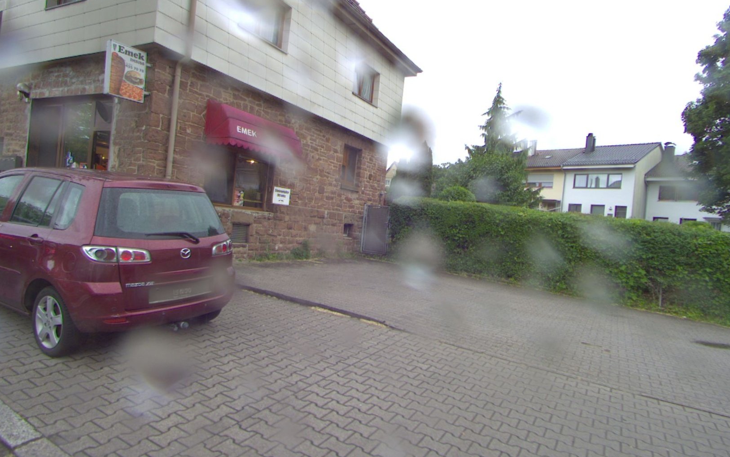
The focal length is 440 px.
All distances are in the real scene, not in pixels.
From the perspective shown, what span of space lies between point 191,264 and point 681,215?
142ft

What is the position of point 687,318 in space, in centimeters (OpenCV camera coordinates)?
(733, 197, 988)

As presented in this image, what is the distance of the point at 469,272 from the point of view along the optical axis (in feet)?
42.0

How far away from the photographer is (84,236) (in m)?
3.59

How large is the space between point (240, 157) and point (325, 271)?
3241 millimetres

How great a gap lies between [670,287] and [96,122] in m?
13.6

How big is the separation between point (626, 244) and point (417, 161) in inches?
1202

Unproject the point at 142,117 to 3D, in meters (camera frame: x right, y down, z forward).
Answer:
(-4.12, -1.97, 8.33)

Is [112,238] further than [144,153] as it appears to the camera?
No

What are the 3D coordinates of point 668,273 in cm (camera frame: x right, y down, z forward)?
(730, 104, 1046)

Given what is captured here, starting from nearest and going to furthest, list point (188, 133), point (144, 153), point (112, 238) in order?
point (112, 238)
point (144, 153)
point (188, 133)

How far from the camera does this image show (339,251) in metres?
13.7

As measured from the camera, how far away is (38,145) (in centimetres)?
1063

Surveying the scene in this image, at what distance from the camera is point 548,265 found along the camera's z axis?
11.8 meters

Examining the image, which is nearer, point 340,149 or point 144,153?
point 144,153

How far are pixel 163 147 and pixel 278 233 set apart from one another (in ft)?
12.1

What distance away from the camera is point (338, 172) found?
13610 millimetres

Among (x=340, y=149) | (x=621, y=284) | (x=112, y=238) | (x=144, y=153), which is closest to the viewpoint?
(x=112, y=238)

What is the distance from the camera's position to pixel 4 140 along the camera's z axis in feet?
36.8

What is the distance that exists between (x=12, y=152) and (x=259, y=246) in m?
6.28

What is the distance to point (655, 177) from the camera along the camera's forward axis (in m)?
37.6

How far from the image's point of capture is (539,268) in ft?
39.0

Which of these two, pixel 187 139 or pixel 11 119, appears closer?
pixel 187 139
